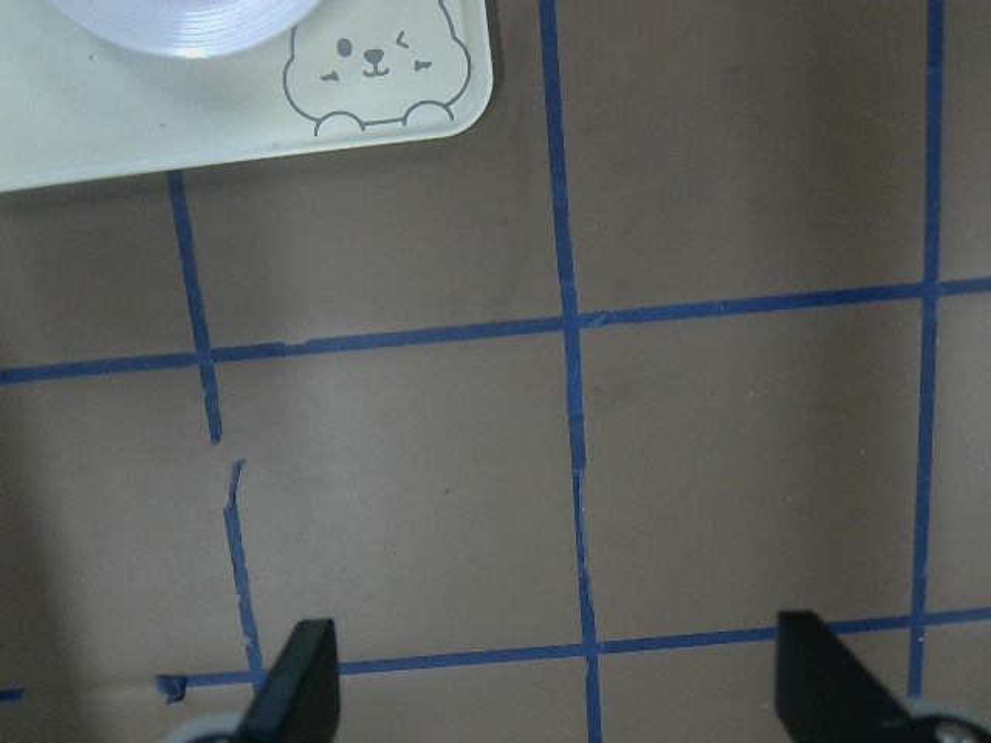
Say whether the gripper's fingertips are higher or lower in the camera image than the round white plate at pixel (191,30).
Lower
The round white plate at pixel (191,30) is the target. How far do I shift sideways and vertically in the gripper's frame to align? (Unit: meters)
Left by 0.200 m / up by 0.233 m
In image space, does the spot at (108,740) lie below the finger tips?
Yes
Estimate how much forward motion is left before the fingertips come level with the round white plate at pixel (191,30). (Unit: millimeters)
Approx. 303 mm
